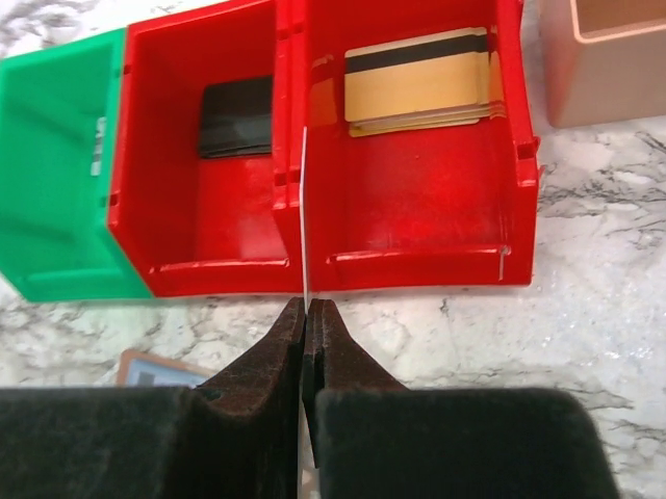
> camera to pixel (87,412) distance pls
It's roughly 33 millimetres from the lens.
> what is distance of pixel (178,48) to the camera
307 millimetres, roughly.
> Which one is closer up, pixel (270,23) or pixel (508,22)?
It looks like pixel (508,22) is nearer.
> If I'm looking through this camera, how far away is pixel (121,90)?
Somewhere near 291 millimetres.
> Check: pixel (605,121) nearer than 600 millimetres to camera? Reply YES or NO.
YES.
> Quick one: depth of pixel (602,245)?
That's 257 millimetres.
